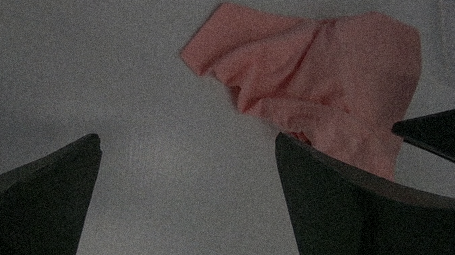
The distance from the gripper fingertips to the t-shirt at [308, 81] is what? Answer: 0.222 m
